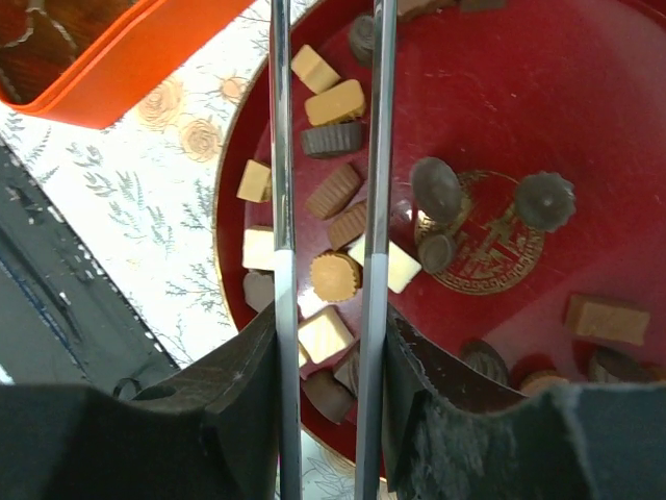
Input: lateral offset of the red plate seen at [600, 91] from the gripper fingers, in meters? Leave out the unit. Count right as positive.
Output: 0.141
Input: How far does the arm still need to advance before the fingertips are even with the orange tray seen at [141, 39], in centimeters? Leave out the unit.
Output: 16.2
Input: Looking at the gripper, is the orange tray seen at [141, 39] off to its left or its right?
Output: left
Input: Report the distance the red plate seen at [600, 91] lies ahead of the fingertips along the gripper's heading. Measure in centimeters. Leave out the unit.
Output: 13.5
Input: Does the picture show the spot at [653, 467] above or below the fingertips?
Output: below
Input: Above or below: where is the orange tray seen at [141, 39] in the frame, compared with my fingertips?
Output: above
